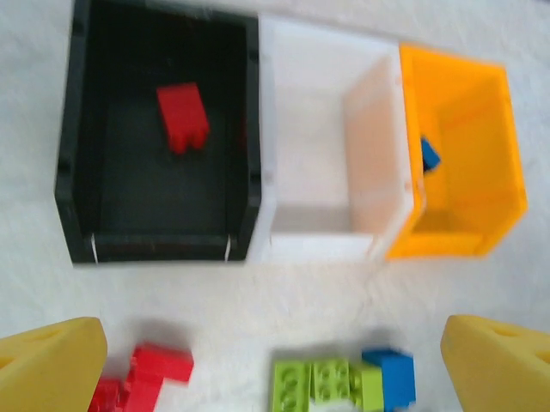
**If I crop the image to keep only what lies left of the gripper, will the blue brick near (x=429, y=156) still be in the crop?**
no

**To drag the blue brick near (x=429, y=156) away from the centre of the photo, which way should it be pulled, left or right?**
right

**If the goal is to get the black bin near (x=159, y=245) farther from the photo's vertical midline, should I tap its right or left side?**
right

